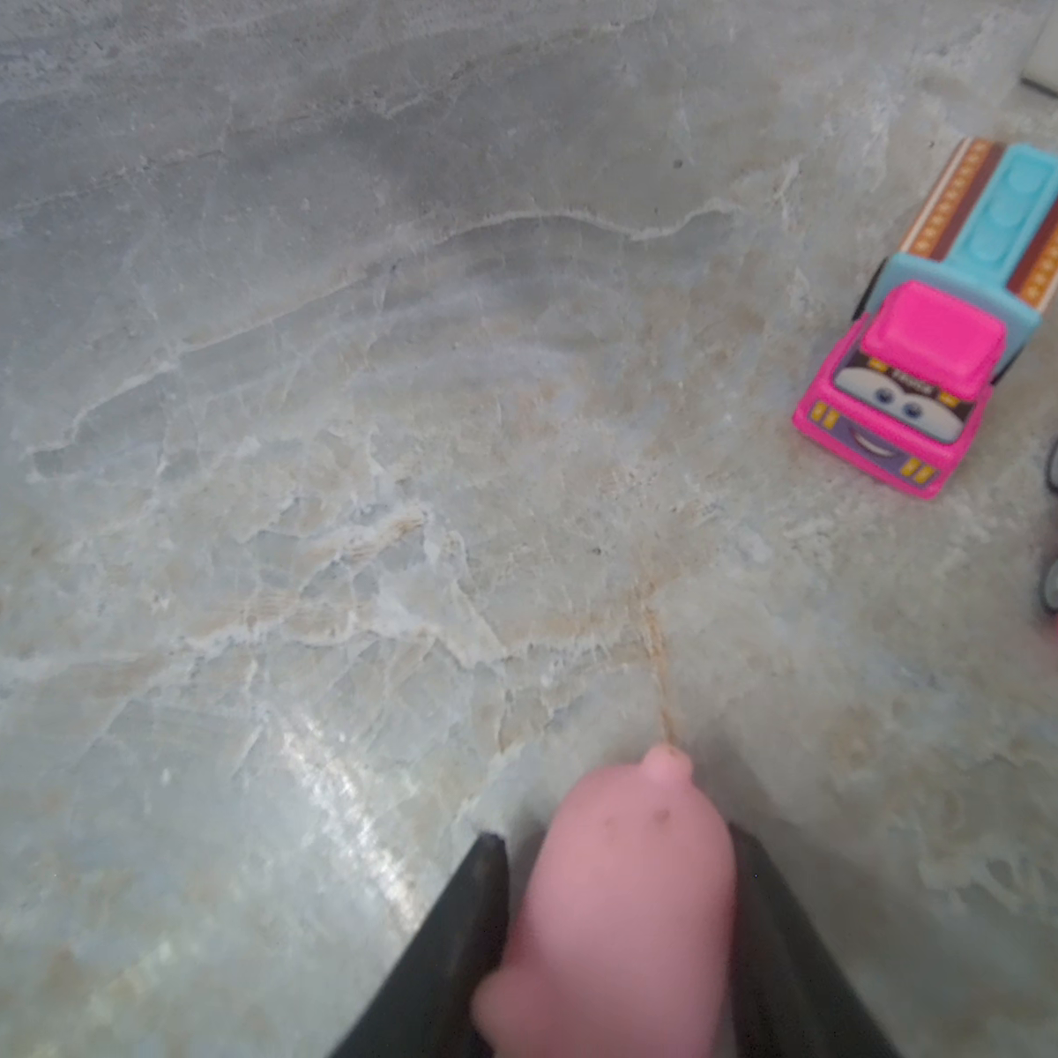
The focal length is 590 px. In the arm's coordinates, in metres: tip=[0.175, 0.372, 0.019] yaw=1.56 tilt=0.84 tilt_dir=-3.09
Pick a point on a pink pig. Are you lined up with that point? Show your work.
Pink pig: pixel (624, 905)
Going straight down, the gripper lands at: (608, 865)
Gap right in the picture ≈ 0.004 m
Gap up in the picture ≈ -0.003 m
Picture right, in the arm's axes = (cos(yaw), sin(yaw)) = (cos(1.56), sin(1.56)) = (0.011, 1.000)
Picture up, in the arm's axes = (-sin(yaw), cos(yaw)) = (-1.000, 0.011)
Move = gap right * picture right + gap up * picture up = 0.004 * (0.011, 1.000) + (-0.003) * (-1.000, 0.011) = (0.003, 0.004) m
Goal = tip + move = (0.175, 0.372) + (0.003, 0.004) = (0.178, 0.376) m
Distance to move = sqrt(0.003^2 + 0.004^2) = 0.005 m
Lined up (within 0.02 m)? 0.005 < 0.02, so yes
